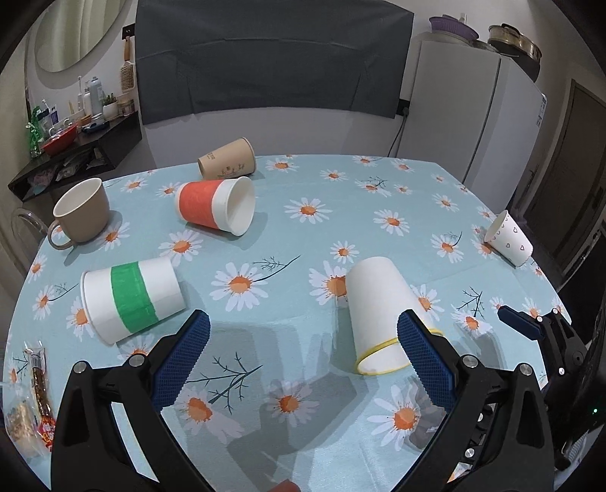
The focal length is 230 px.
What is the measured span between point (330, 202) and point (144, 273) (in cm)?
28.1

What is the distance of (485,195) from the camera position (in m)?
0.759

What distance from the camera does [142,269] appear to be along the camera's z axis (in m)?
0.164

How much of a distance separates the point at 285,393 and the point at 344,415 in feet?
0.173

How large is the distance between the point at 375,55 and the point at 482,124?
21.06 inches

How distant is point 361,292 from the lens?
185mm

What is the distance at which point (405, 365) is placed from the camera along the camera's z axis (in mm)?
180

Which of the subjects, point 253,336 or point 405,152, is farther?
point 405,152

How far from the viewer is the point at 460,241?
13.02 inches

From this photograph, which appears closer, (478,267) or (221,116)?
(478,267)

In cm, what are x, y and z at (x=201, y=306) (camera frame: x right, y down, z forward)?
(-10.0, 6.0, 21.1)

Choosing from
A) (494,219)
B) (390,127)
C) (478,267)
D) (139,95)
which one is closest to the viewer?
(478,267)

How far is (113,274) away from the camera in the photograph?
0.148 metres

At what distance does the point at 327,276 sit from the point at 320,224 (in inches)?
3.53

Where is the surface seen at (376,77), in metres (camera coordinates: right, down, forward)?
(0.331, -0.755, 0.803)

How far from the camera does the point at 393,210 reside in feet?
1.207

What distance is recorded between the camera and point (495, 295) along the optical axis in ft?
0.824
